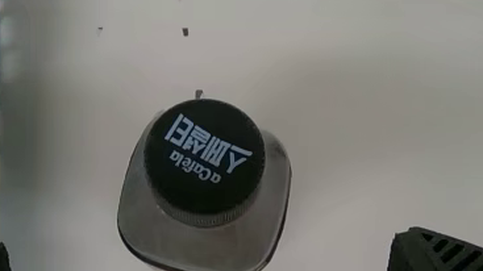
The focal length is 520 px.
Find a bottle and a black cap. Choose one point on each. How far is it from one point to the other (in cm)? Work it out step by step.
Bottle: at (207, 179), depth: about 15.4 cm
Black cap: at (204, 146), depth: about 15.7 cm
Offset across the image: about 1.0 cm
Depth offset = 15.7 - 15.4 = 0.3 cm
Straight-line distance = sqrt(offset across the image^2 + depth offset^2) = sqrt(1.0^2 + 0.3^2) = 1.0 cm
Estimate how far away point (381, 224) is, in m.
0.331
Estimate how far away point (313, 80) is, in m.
0.352
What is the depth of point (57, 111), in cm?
33.8
